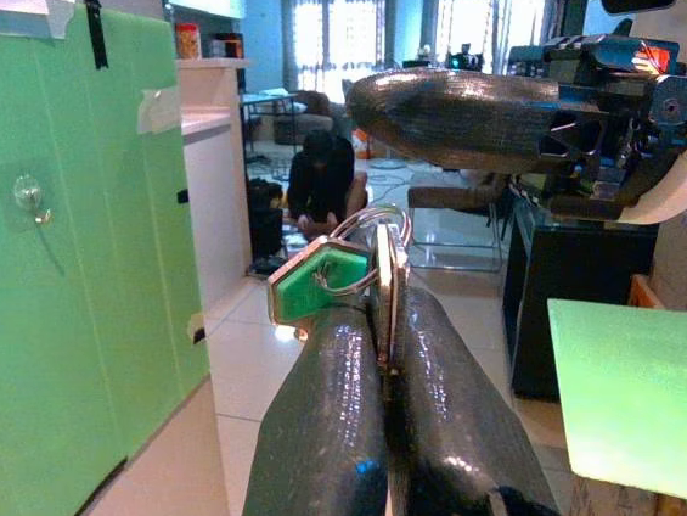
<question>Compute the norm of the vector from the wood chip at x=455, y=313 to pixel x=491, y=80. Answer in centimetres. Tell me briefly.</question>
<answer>This photo doesn't show any wood chip.</answer>
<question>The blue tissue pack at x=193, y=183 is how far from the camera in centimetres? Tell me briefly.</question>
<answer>I don't see the blue tissue pack anywhere in the frame.</answer>
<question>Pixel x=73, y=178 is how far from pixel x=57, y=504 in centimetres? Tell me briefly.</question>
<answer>Straight line: 27.3 centimetres.</answer>
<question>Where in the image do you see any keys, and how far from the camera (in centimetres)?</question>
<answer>x=344, y=270, 9.3 centimetres</answer>
